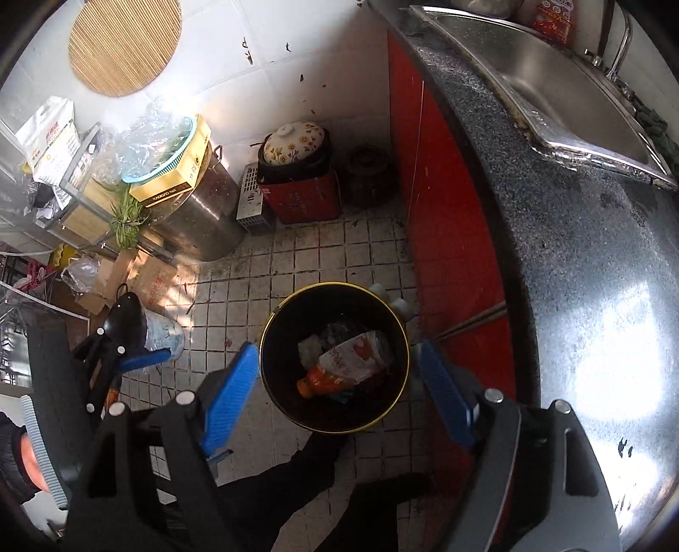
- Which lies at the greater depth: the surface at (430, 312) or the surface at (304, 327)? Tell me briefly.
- The surface at (430, 312), I'd say.
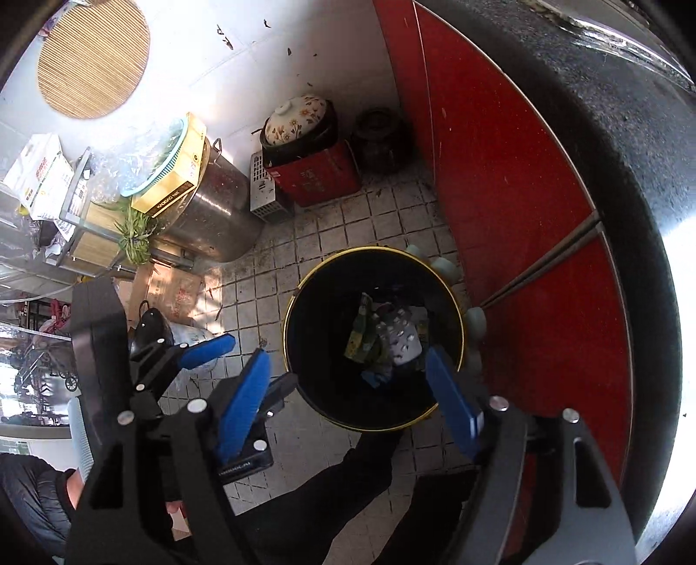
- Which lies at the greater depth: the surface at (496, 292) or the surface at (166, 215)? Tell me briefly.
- The surface at (166, 215), I'd say.
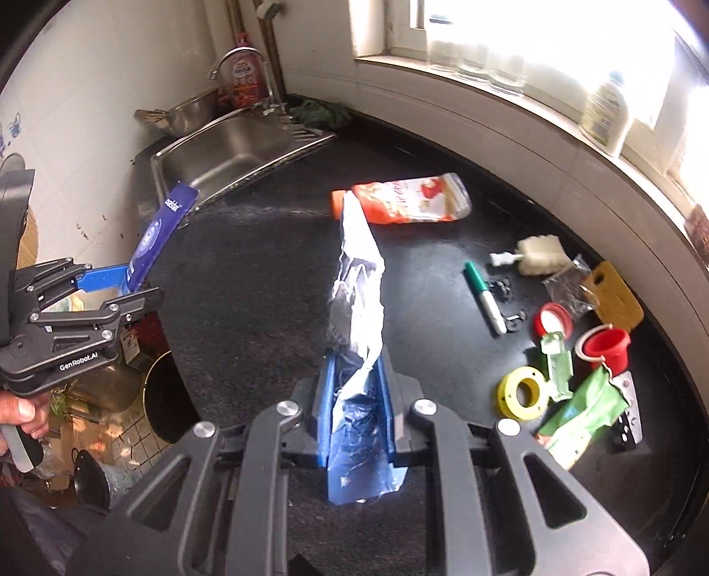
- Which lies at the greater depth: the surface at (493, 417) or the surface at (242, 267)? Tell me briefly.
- The surface at (242, 267), I'd say.
